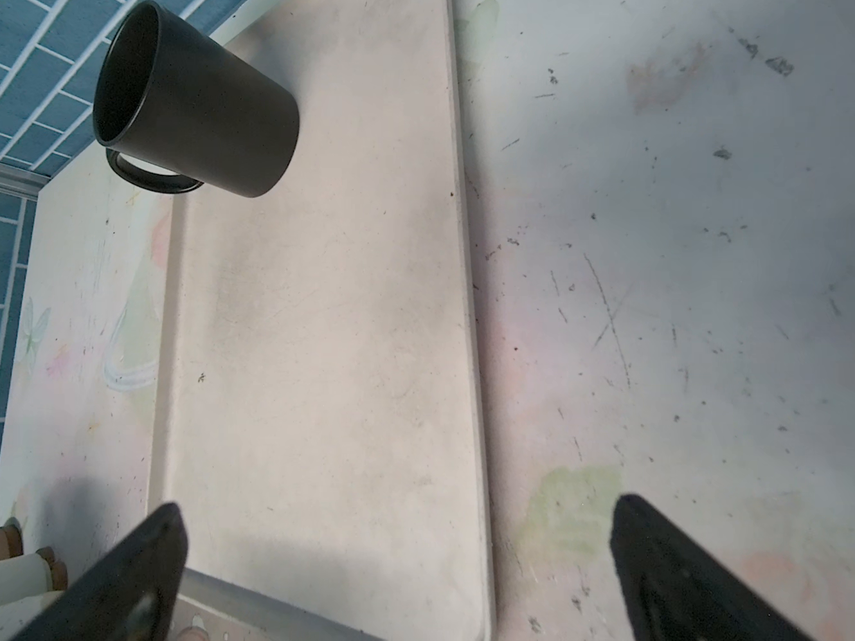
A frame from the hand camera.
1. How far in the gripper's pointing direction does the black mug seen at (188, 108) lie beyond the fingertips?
8 inches.
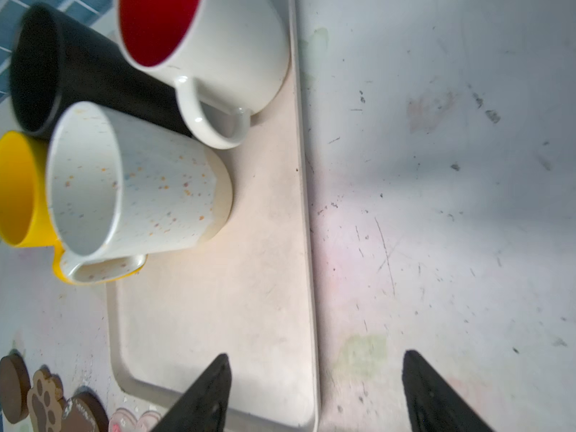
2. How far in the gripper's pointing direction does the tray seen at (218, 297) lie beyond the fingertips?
5 inches.
